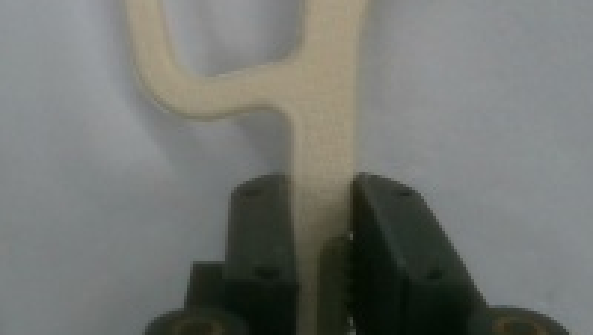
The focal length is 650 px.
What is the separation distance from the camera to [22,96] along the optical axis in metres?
0.117

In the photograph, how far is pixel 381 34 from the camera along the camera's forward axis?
0.400 ft

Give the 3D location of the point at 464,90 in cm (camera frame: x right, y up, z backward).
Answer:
(3.1, 1.4, -12.4)

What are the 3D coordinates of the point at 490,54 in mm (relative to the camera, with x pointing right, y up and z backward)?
(36, 21, -124)

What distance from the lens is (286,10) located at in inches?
4.74

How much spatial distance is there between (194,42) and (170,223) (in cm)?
3.4

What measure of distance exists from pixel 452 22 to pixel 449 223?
0.124ft

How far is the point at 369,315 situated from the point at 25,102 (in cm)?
7.6

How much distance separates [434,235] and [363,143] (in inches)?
1.82

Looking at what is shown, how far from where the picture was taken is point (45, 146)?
0.118 metres

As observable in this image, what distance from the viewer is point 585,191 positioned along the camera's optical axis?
126 mm

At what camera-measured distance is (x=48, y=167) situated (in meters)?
0.118

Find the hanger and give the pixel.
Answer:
(330, 22)

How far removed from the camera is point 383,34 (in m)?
0.122

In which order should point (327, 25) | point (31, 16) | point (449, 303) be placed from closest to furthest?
1. point (449, 303)
2. point (327, 25)
3. point (31, 16)

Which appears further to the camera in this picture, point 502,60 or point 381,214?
point 502,60

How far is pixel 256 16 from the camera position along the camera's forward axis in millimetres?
120

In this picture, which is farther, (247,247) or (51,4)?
(51,4)
